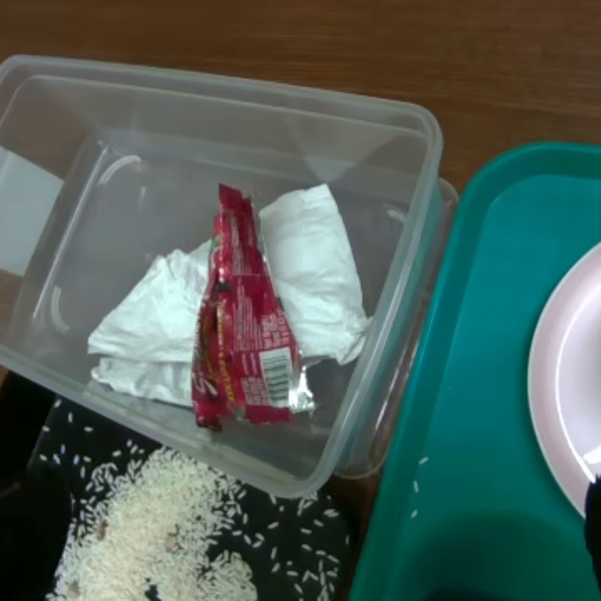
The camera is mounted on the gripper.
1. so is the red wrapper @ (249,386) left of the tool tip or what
Yes
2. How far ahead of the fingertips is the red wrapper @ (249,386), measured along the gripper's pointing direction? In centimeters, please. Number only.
17.0
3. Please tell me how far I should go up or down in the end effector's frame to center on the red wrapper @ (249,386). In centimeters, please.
down by 9.6
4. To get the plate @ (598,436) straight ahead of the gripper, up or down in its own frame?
down
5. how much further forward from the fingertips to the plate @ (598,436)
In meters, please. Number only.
0.146
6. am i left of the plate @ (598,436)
Yes
